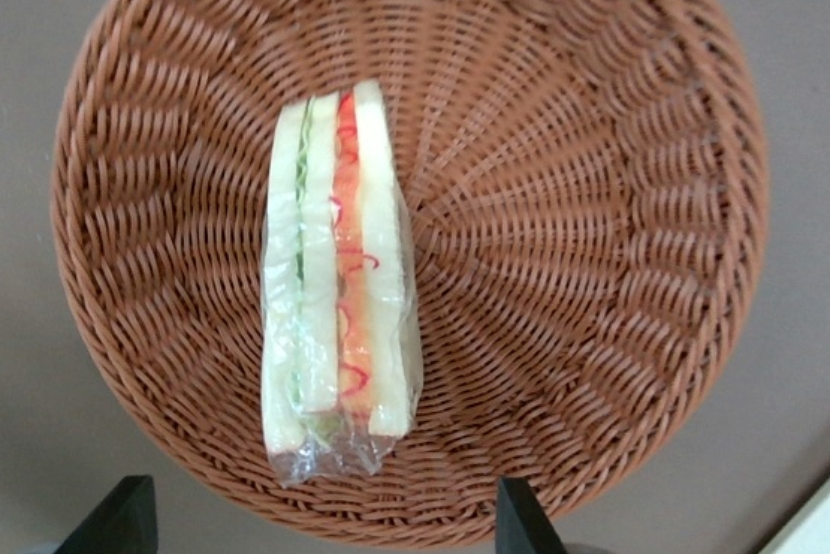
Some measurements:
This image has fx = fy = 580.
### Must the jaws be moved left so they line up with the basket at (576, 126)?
No.

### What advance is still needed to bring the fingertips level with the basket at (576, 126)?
Roughly 0.113 metres.

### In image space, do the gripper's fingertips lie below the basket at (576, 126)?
Yes.

